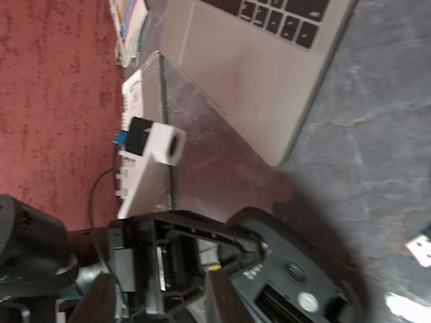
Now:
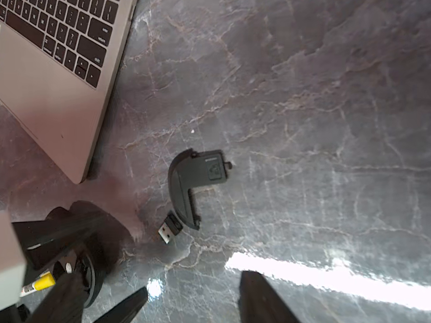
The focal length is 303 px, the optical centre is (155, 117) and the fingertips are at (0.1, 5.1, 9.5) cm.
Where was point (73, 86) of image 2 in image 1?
[276, 52]
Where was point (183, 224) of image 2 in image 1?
out of view
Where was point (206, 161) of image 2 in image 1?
out of view
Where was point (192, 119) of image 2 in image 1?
out of view
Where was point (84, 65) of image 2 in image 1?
[293, 24]
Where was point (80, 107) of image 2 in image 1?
[282, 75]
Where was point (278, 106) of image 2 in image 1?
out of view
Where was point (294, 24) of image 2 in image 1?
out of view
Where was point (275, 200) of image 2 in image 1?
out of view
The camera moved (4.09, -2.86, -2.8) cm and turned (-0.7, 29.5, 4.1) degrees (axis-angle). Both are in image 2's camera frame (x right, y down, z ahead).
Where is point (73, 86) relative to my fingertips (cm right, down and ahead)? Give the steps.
Same point in image 1: (276, 52)
Lens distortion: small
With the camera's turn undone = (276, 52) rotated by (0.7, -29.5, -4.1) degrees = (109, 50)
Shift in x = 109 - 73 = 36 px
Pixels from centre = 109 - 155 = -46 px
Depth = (focal length * move right - pixels from centre * move ahead) / shift = (303 * 4.09 - (-46) * (-2.8)) / 36 = (1239.27 - 128.8) / 36 = 1110.47 / 36 = 30.8 cm
Right of the camera ~ -8.4 cm
Down from the camera ~ -2.9 cm
From the fingertips = (right, down, depth) - fingertips = (-8.4, -2.9, 30.8) - (0.1, 5.1, 9.5) = (-8.5, -8.0, 21.3) cm
Between the fingers? no
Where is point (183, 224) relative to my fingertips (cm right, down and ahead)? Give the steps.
Same point in image 1: out of view, so can't triangulate
Estimated depth ~ 23.6 cm
Right of the camera ~ 2.1 cm
Down from the camera ~ 7.8 cm
From the fingertips = (right, down, depth) - fingertips = (2.1, 7.8, 23.6) - (0.1, 5.1, 9.5) = (2.0, 2.7, 14.1) cm
Between the fingers? no
